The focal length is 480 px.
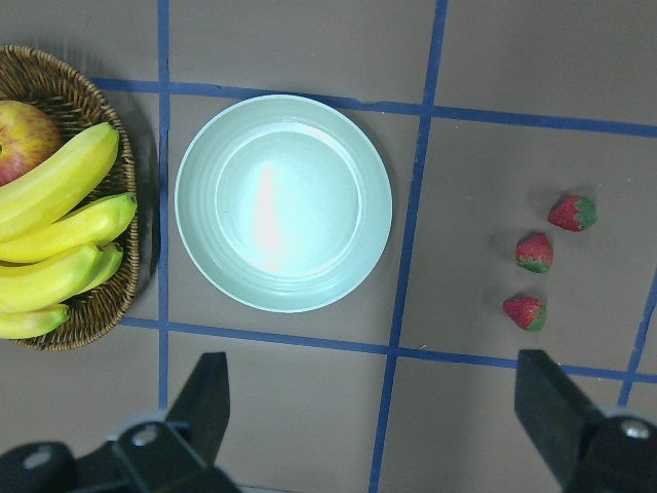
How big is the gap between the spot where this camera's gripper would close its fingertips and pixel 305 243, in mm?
303

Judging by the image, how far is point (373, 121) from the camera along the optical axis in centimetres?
43.0

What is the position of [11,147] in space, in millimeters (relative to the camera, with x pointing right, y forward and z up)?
(-261, 384, 79)

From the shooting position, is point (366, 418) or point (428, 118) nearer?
point (428, 118)

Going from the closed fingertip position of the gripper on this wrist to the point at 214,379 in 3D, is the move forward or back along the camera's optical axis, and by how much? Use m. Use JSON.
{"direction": "back", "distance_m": 0.031}

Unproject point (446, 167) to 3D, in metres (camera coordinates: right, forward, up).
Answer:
(0.099, 0.437, 0.070)

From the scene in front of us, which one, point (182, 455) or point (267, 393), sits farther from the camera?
point (267, 393)

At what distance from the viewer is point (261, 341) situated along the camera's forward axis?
0.494m

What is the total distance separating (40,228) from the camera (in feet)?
1.314

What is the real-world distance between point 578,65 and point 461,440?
0.383 metres

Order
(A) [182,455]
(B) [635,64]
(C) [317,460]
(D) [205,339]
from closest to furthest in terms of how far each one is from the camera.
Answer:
(A) [182,455] < (B) [635,64] < (D) [205,339] < (C) [317,460]

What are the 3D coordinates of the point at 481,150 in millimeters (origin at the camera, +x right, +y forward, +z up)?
(130, 431, 85)

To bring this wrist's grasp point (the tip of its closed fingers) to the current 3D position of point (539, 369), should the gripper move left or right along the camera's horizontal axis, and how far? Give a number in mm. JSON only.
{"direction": "right", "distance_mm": 43}

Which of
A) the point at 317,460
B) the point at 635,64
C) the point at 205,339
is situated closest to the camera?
the point at 635,64

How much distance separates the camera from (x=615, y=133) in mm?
420

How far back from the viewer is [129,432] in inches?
3.86

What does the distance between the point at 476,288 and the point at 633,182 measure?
168 millimetres

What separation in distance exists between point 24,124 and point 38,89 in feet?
0.200

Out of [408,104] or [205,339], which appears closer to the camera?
[408,104]

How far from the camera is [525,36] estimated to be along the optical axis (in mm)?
404

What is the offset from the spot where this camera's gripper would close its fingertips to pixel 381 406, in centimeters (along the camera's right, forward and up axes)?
(3.5, 34.7, -13.1)

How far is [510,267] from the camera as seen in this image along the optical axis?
0.459 m

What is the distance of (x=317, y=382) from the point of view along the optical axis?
0.503 meters

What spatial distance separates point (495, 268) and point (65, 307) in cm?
40.8

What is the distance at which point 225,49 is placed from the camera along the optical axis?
42.2 cm

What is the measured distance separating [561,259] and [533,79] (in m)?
0.167

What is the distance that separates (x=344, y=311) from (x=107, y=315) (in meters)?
0.231
